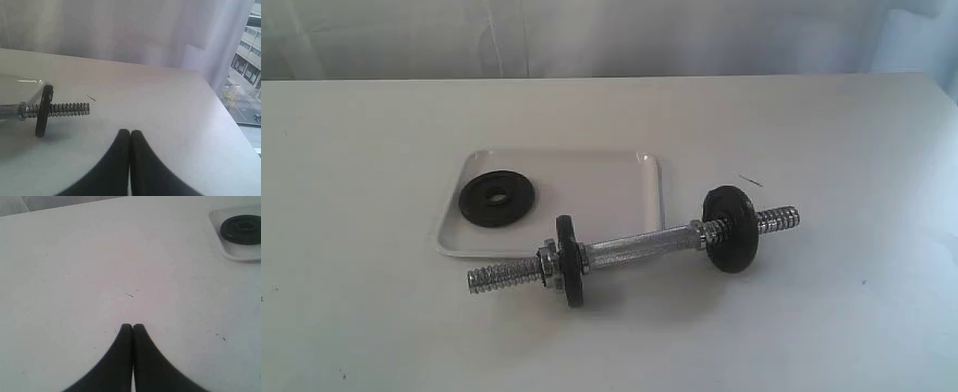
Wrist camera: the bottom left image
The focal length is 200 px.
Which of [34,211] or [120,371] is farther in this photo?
[34,211]

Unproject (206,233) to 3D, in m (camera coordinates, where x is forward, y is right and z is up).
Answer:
(0.426, 0.162, 0.108)

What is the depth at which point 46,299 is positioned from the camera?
360 millimetres

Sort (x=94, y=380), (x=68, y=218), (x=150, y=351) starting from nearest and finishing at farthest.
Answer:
1. (x=94, y=380)
2. (x=150, y=351)
3. (x=68, y=218)

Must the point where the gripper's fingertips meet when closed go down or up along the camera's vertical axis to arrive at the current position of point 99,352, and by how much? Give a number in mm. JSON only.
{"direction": "down", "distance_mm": 56}

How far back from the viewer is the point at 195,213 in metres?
0.50

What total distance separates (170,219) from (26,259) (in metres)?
0.36

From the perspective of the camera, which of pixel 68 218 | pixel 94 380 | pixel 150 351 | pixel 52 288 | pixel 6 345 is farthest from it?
pixel 68 218

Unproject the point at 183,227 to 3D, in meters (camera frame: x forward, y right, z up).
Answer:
(0.461, 0.122, 0.132)

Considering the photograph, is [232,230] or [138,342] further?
[232,230]

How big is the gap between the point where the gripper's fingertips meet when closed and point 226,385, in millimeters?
153

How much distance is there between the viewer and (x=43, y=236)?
549 mm

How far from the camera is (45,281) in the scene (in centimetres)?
40.0

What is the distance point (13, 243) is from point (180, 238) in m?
0.44

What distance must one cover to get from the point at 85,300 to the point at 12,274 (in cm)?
20.7

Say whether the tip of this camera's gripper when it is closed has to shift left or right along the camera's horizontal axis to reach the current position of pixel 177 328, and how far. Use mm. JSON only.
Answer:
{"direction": "right", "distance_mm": 62}

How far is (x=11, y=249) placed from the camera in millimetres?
524

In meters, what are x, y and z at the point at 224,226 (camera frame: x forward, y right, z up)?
(0.415, 0.195, 0.120)

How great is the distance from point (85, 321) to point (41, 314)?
8.3cm

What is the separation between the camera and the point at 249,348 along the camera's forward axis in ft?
0.77

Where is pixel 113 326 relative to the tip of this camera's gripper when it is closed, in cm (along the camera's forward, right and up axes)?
(17.0, -2.6, -2.9)

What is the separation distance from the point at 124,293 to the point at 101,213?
0.35 metres

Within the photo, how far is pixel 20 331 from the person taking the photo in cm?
31.4

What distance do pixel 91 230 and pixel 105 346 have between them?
0.35 metres

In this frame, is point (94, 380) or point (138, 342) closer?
point (94, 380)

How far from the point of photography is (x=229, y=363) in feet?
0.74

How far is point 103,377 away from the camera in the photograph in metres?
0.07
